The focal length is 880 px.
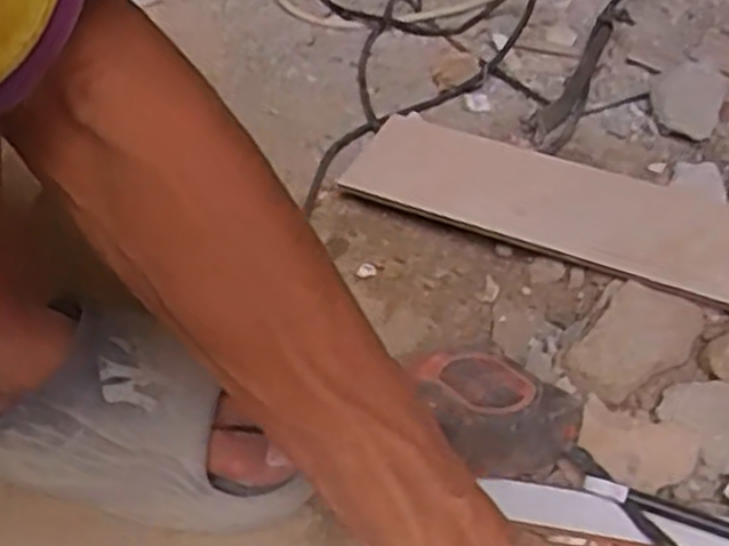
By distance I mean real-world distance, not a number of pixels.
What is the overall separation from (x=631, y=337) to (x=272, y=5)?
0.51 metres

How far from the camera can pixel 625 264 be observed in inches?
22.99

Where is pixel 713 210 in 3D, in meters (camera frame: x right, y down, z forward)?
(0.248, -0.043, 0.628)

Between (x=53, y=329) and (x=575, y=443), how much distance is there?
0.957ft

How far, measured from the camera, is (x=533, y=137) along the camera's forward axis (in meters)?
0.72

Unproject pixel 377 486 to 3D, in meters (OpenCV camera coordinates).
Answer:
(0.005, 0.074, 0.302)

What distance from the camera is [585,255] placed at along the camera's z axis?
1.949ft

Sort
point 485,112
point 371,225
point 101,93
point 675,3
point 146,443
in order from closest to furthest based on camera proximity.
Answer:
point 101,93
point 146,443
point 371,225
point 485,112
point 675,3

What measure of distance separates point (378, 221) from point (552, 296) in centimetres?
14.4

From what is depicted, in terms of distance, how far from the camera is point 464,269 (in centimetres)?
63.0

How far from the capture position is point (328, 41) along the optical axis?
0.82m

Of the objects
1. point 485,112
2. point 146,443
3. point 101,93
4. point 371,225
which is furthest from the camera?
point 485,112

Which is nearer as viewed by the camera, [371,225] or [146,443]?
[146,443]

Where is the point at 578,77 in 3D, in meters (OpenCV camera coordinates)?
(0.173, -0.157, 0.726)

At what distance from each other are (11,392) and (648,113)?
0.52 m

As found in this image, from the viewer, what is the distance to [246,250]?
32.1 cm

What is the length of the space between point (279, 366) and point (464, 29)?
1.903 ft

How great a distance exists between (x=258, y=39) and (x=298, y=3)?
63 mm

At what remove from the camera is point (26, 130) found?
1.091 feet

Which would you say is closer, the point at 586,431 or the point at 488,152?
the point at 586,431

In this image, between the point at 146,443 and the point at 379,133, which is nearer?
the point at 146,443

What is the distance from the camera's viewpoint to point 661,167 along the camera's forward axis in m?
0.67

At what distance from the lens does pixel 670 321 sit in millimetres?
555
